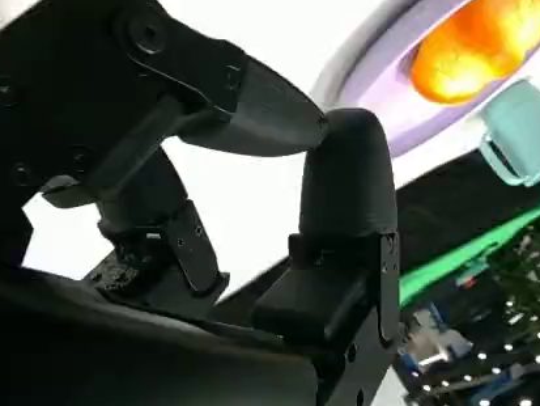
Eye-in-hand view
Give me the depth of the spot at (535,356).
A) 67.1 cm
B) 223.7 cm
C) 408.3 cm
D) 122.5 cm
C
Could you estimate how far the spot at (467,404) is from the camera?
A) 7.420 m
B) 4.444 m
B
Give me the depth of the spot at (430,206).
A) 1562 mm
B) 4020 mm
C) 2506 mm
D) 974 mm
D
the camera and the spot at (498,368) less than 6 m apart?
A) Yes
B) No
A
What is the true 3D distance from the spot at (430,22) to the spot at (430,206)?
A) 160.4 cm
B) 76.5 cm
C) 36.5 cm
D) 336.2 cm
B
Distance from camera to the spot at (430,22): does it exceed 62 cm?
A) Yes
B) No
B
